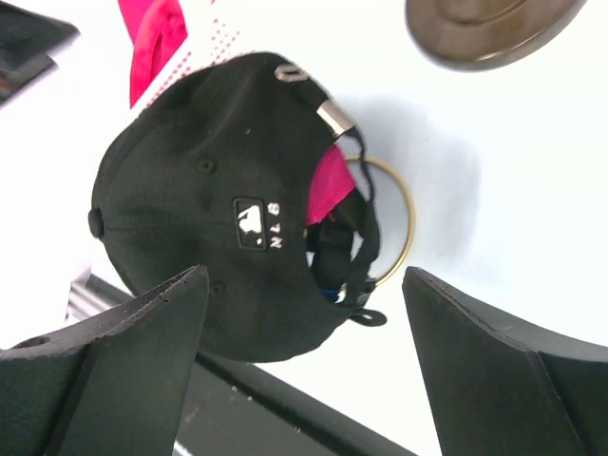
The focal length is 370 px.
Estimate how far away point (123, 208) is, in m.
0.187
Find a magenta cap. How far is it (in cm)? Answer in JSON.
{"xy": [153, 39], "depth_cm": 58.2}
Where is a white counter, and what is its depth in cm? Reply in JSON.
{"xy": [532, 190], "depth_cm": 29.5}
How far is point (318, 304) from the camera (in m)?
0.209
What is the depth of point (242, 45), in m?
0.482
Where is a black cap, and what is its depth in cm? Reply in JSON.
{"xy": [219, 199], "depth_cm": 18.5}
